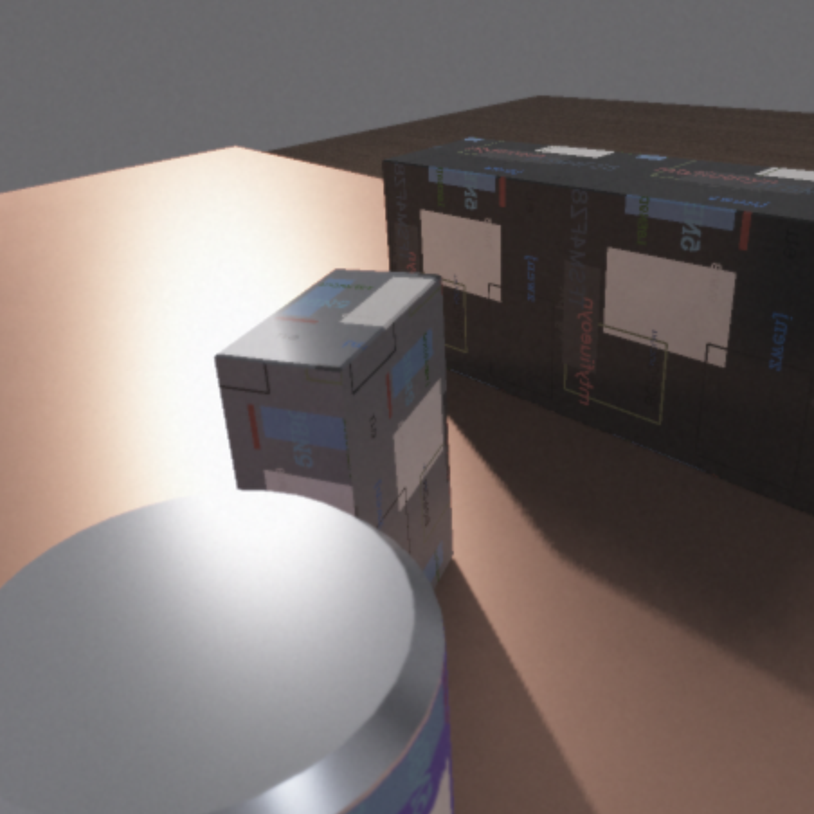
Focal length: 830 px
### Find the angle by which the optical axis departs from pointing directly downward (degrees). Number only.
62

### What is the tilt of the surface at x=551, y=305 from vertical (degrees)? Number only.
0

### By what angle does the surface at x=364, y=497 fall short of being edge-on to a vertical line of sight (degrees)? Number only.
0

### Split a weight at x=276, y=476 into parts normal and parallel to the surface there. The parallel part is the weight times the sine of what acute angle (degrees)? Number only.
90

